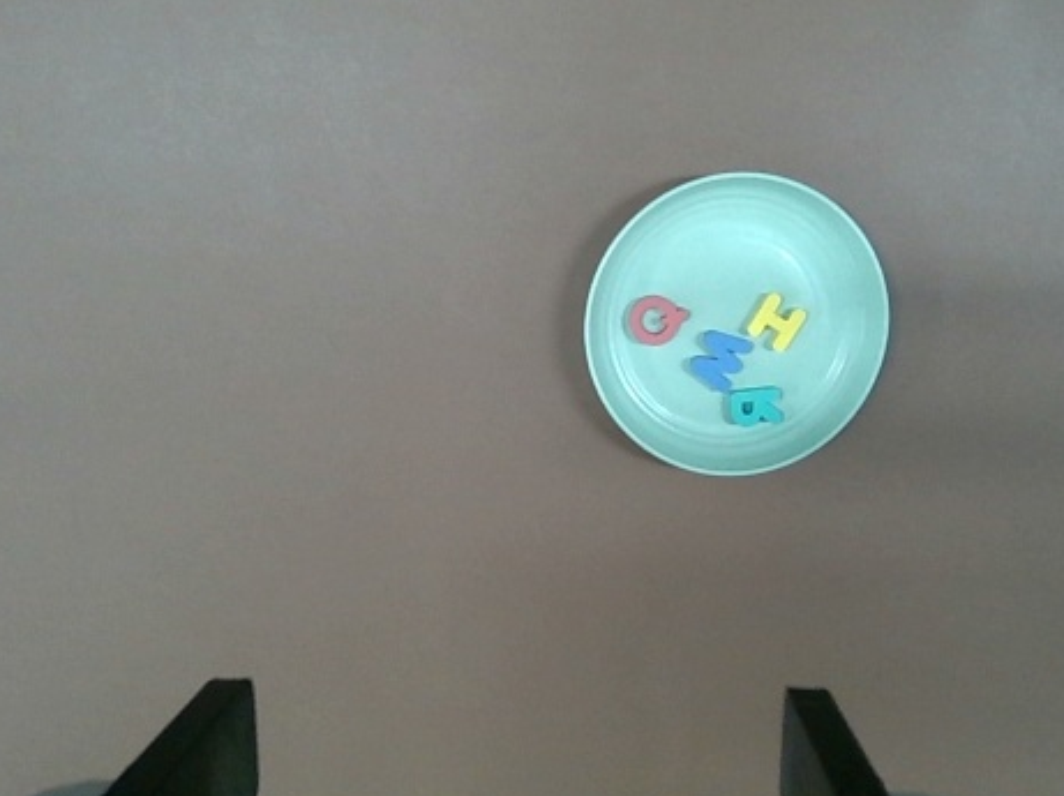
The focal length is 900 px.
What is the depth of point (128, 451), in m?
0.607
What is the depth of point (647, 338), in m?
0.600
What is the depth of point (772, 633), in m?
0.660
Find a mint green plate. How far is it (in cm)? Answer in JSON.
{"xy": [725, 241], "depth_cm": 59.0}
